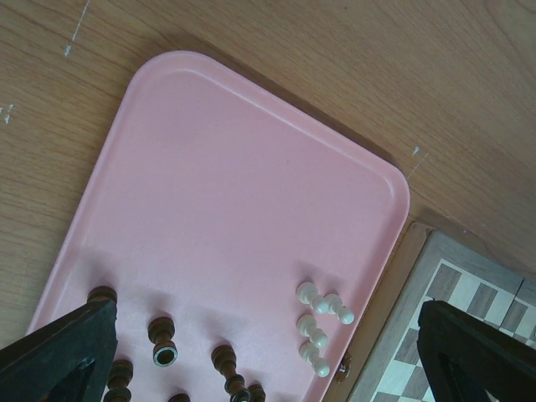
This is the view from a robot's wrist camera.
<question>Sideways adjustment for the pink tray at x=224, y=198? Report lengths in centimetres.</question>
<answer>Looks like 2.8 centimetres to the left.</answer>
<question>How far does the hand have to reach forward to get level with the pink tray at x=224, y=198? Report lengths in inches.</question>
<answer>About 4.9 inches along the axis.</answer>
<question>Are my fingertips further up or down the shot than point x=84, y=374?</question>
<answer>The fingertips are further up in the shot.</answer>
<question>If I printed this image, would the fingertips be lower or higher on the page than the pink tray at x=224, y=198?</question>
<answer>In the image, the fingertips appear lower than the pink tray at x=224, y=198.</answer>
